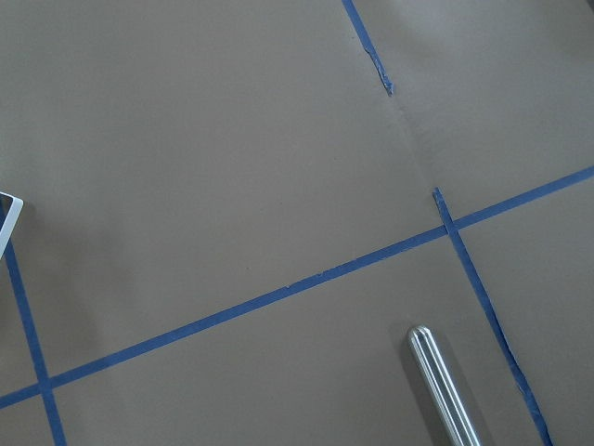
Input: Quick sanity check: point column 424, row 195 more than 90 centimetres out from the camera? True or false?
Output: false
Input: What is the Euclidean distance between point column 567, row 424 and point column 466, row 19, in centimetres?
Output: approximately 40.7 centimetres
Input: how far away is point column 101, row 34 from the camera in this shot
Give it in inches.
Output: approximately 17.8 inches
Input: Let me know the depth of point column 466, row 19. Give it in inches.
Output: approximately 18.0 inches
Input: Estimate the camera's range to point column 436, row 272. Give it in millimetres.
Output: approximately 406 millimetres
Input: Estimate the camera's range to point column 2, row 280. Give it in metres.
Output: approximately 0.403 metres
